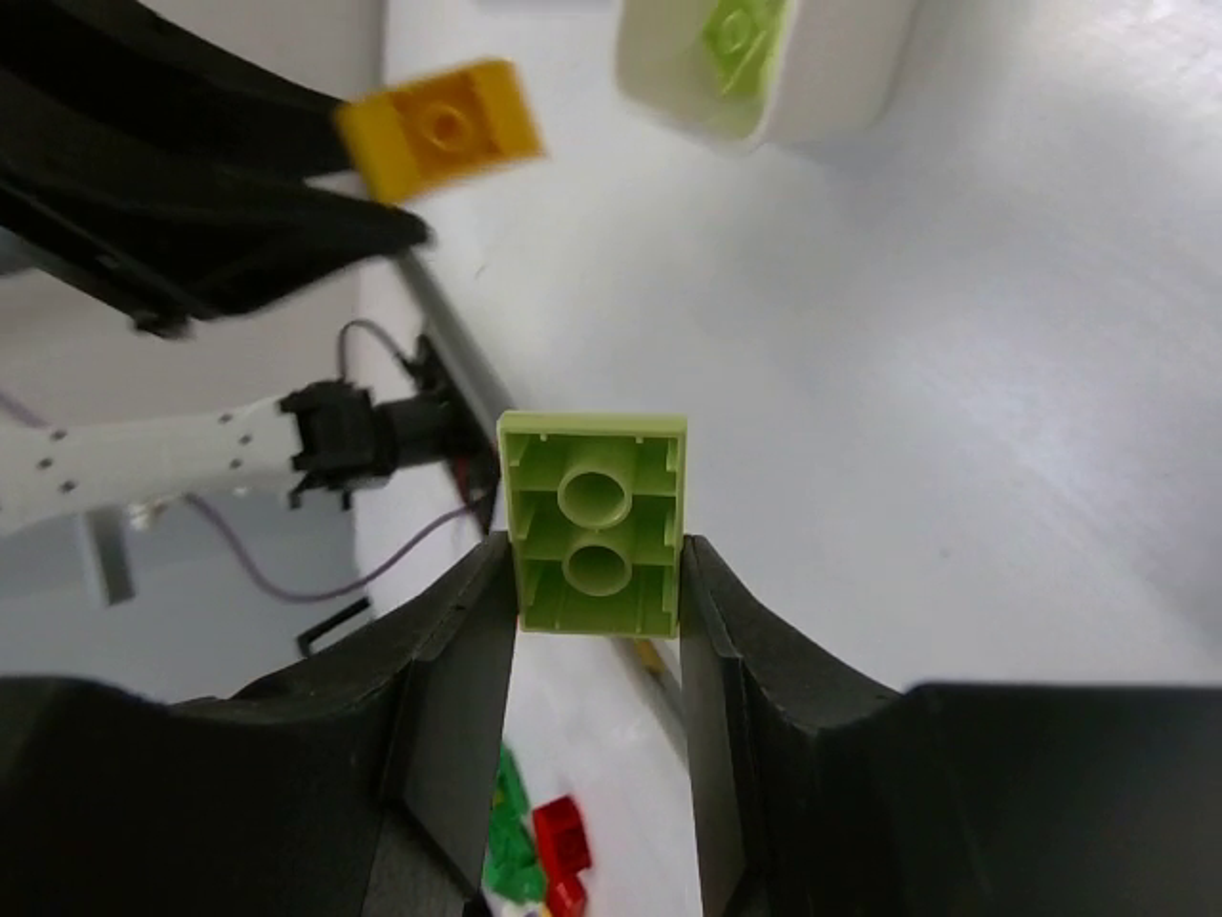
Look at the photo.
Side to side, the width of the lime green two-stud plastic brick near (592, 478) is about 1.2 in.
